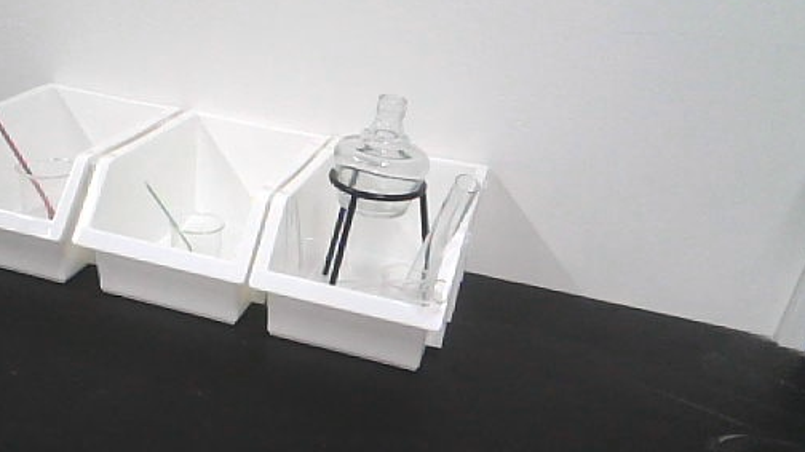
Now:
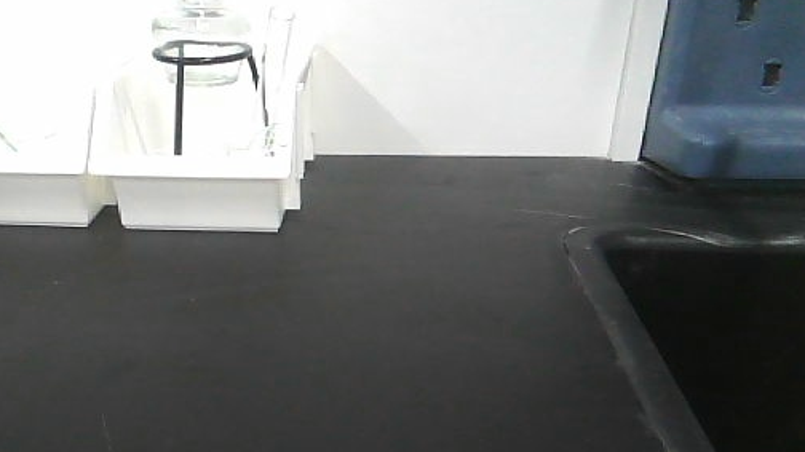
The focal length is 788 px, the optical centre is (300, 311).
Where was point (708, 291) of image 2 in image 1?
out of view
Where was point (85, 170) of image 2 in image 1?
[245, 280]
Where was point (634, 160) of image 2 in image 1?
[802, 350]
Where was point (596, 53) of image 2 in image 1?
[784, 235]
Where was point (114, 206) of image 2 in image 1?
[261, 307]
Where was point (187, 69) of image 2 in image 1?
[360, 201]
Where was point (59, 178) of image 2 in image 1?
[219, 280]
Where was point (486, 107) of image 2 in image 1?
[652, 263]
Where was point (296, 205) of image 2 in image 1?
[437, 343]
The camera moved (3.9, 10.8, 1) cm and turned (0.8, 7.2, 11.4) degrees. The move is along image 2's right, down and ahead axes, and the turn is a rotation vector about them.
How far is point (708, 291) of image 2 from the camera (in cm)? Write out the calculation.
Match in image 1: out of view, so can't triangulate
Depth by eye ≈ 59.2 cm
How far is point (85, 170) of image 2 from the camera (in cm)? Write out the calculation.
Match in image 1: (245, 280)
Lens distortion: small
Corrected for the turn = (245, 280) rotated by (-0.8, -7.2, -11.4) degrees = (141, 312)
Shift in y = 312 - 170 = 142 px
Pixels from centre = 312 - 311 = 1 px
Depth = (focal length · move down - pixels from centre · move ahead) / shift = (788 · 10.8 - 1 · 1) / 142 = (8510.4 - 1) / 142 = 8509.4 / 142 = 59.9 cm
